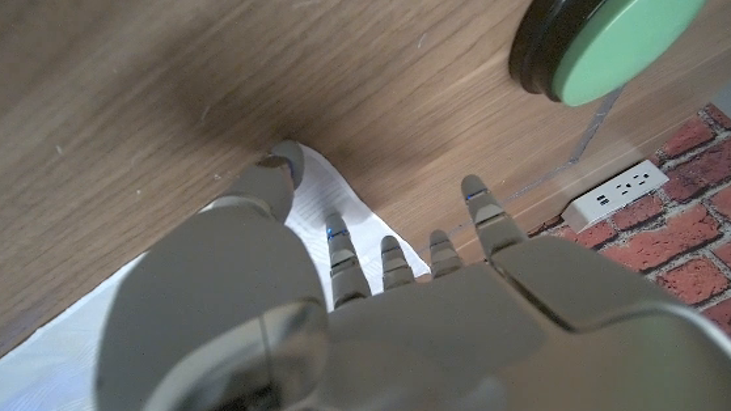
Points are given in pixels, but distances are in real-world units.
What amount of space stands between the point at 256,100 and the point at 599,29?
0.496 ft

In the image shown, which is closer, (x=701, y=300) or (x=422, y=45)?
(x=422, y=45)

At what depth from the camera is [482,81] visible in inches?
6.91

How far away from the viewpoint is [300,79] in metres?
0.123

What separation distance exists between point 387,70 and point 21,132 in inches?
5.41

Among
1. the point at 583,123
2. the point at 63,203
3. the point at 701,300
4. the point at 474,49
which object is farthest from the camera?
the point at 701,300

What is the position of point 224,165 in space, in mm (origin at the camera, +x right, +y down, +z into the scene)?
(-69, -18, 139)

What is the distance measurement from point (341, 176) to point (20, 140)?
13.4 centimetres

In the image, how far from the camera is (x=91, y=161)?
0.361 feet

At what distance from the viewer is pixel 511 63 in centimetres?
17.1

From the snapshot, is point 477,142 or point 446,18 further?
point 477,142

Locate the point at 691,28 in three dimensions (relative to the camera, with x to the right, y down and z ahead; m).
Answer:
(0.249, -0.125, 0.237)

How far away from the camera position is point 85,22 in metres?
0.080

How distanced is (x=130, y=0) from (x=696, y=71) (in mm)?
467

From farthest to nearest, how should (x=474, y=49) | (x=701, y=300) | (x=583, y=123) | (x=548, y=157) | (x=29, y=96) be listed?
(x=701, y=300) > (x=548, y=157) > (x=583, y=123) > (x=474, y=49) > (x=29, y=96)

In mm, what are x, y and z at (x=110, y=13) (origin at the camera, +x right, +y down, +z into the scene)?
(-73, -50, 81)

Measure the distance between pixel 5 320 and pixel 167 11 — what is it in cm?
19.5

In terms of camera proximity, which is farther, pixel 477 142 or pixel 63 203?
pixel 477 142

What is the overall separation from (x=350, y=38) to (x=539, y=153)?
10.13 inches

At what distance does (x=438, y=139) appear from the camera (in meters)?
0.202

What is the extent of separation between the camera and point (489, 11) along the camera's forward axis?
13.9 centimetres

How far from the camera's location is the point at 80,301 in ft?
0.554

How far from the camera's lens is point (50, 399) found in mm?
254
